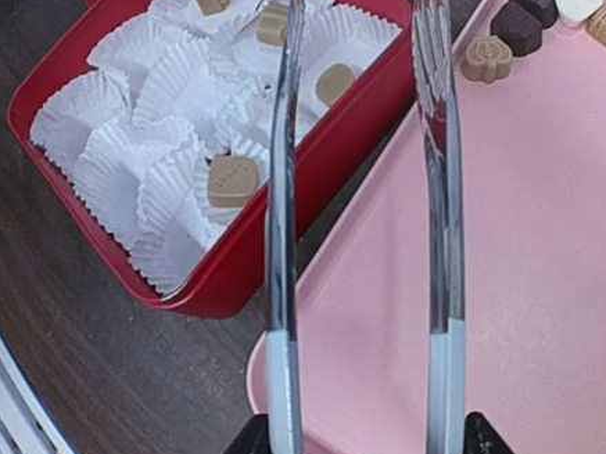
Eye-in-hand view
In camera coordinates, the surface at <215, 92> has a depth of 25.5 cm.
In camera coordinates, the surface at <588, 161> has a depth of 20.9 cm.
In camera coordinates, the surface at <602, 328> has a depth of 18.8 cm.
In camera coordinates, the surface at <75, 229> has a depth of 28.0 cm.
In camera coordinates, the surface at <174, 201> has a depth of 25.5 cm.
